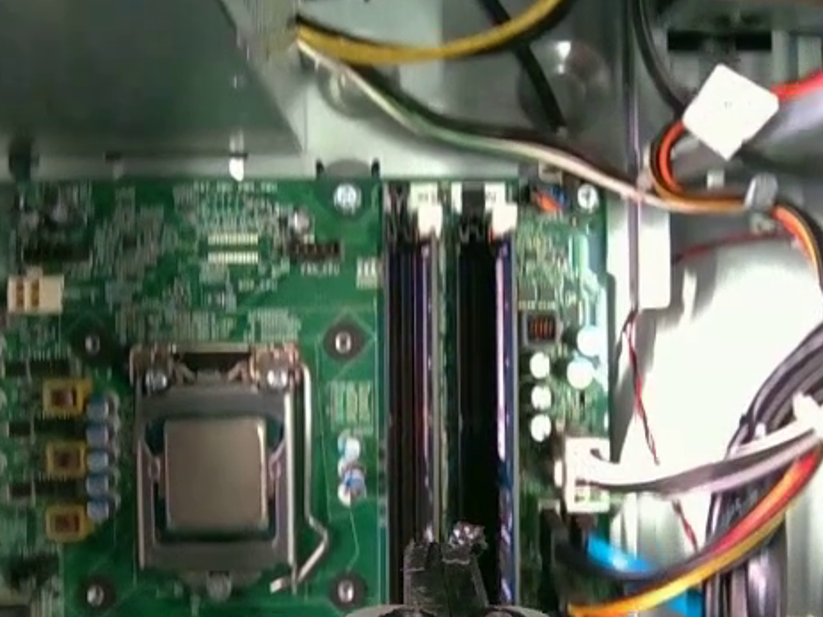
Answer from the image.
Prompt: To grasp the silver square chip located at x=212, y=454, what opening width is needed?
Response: Looks like 2.9 centimeters.

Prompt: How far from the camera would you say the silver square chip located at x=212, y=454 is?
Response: Roughly 20.5 centimeters.

